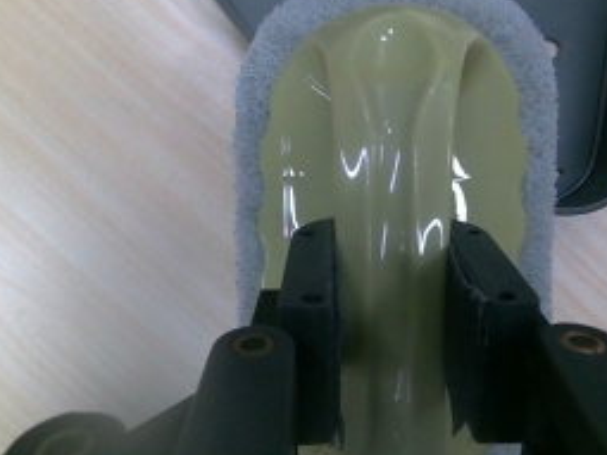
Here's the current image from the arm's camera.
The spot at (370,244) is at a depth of 0.091 m.
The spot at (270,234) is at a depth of 0.117 m.
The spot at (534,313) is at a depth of 0.073 m.
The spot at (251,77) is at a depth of 0.115 m.
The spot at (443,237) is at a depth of 0.091 m.
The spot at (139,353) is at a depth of 0.256 m.
